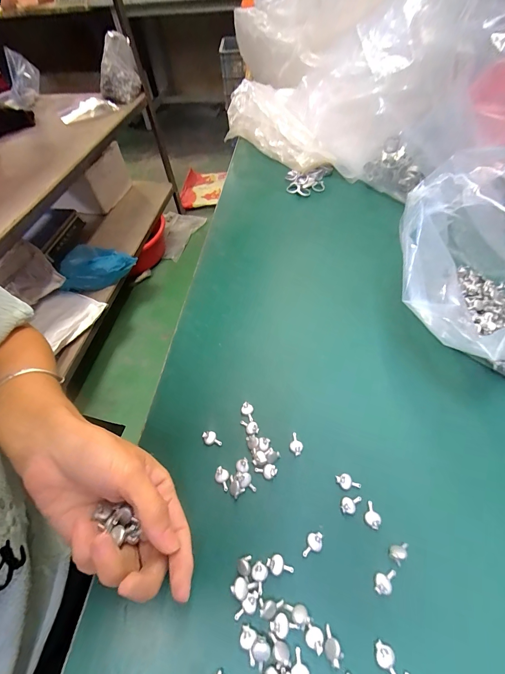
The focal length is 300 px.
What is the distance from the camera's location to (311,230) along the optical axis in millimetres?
432

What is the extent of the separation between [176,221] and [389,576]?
5.882ft

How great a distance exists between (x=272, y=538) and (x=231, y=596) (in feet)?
0.139

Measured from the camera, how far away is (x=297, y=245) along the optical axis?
0.416m

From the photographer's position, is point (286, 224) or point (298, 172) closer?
point (286, 224)

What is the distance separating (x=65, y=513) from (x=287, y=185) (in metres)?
0.510

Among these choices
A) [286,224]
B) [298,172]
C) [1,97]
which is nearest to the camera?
[286,224]

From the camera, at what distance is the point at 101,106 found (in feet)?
3.950

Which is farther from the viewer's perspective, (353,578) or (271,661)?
(353,578)

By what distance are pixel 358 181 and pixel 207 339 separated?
1.222 ft

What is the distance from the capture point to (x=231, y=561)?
206 millimetres

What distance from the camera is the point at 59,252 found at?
1216mm

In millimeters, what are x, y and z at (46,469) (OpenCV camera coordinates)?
(-132, 85, 190)

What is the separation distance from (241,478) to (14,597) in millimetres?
183

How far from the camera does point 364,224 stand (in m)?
0.411

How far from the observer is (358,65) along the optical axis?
428 mm

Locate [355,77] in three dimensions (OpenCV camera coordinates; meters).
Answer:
(0.159, -0.398, 0.457)

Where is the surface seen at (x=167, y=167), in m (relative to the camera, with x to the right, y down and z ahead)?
(-0.465, -0.923, 1.621)

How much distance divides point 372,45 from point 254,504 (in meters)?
0.527

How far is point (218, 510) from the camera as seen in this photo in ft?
0.752

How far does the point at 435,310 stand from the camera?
0.229 meters

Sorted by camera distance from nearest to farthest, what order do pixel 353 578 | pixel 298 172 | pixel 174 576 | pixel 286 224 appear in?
pixel 174 576
pixel 353 578
pixel 286 224
pixel 298 172
